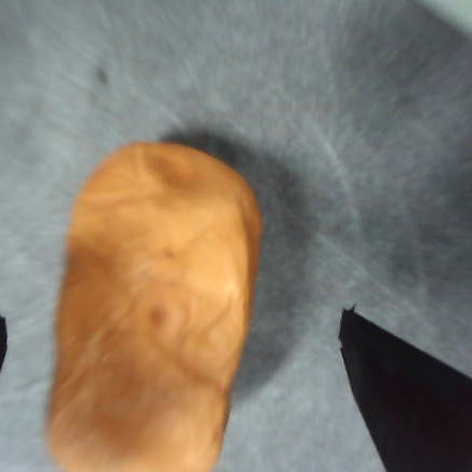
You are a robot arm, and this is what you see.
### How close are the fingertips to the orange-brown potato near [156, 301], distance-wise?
9 millimeters in a straight line.

